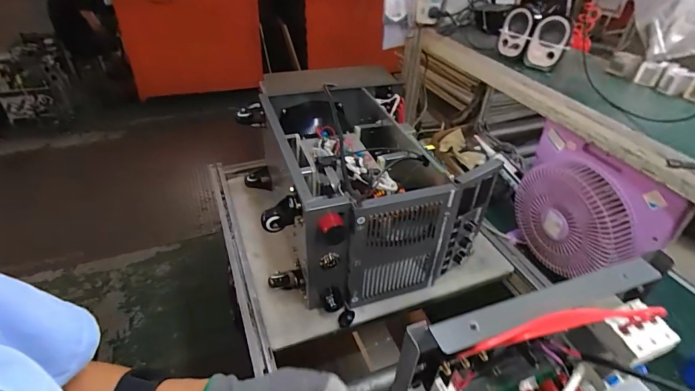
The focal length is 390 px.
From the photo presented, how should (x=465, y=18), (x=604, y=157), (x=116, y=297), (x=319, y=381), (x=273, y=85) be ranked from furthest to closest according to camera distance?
1. (x=273, y=85)
2. (x=116, y=297)
3. (x=465, y=18)
4. (x=604, y=157)
5. (x=319, y=381)

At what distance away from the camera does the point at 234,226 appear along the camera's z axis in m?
1.04

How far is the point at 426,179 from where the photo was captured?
0.85 meters

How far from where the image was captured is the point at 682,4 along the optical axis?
835 mm

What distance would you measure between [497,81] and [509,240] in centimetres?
41.4

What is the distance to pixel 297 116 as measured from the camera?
3.641ft

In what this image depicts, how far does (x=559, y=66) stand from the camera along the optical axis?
2.989 ft

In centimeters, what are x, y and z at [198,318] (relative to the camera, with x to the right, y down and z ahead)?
(-66.9, 55.5, 174.1)

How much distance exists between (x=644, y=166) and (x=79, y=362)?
84.7 cm

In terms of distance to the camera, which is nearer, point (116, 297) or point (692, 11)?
point (692, 11)

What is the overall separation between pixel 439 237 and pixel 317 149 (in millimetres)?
366

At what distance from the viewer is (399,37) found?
103.0 cm

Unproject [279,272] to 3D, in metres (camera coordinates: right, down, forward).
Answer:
(-0.153, 0.173, 0.866)

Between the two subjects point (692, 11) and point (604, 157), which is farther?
point (692, 11)

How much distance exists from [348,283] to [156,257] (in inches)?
63.37

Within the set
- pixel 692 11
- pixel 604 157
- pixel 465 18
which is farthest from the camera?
pixel 465 18

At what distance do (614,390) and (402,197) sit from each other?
0.40 metres

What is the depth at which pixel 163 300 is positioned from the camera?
69.95 inches

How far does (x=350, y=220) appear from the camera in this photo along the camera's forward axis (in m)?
0.69

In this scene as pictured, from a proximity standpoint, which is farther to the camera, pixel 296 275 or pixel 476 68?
pixel 476 68

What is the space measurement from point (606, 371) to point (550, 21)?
2.519 feet

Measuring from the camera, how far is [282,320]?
2.687 feet

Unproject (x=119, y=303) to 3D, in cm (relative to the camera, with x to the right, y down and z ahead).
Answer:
(-100.2, 47.6, 170.2)
